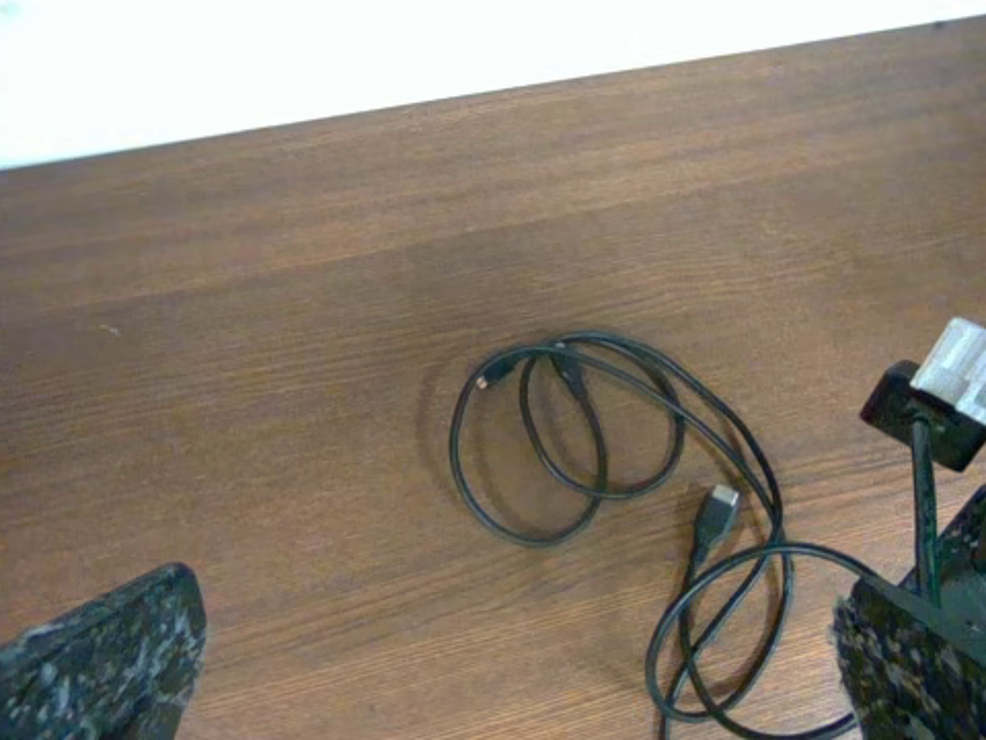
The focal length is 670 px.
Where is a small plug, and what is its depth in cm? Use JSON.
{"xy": [719, 512], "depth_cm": 42.0}
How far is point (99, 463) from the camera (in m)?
0.433
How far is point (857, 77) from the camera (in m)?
0.621
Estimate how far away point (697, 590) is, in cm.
40.3
